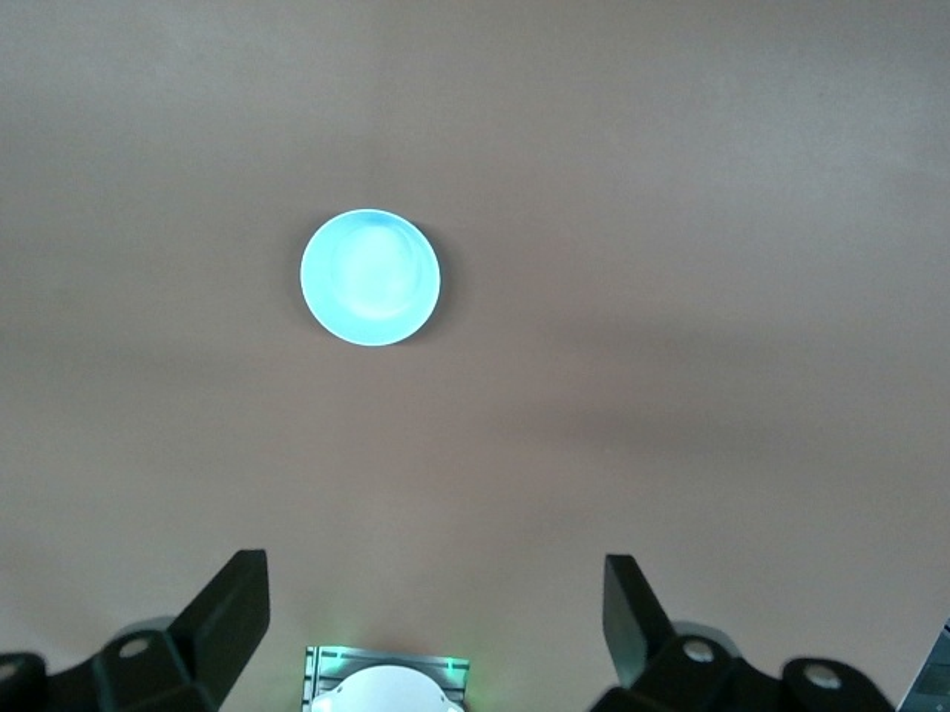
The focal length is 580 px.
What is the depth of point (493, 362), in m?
0.572
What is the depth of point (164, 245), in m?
0.523
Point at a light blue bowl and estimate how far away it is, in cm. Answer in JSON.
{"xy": [371, 281], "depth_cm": 53.9}
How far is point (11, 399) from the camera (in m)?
0.563
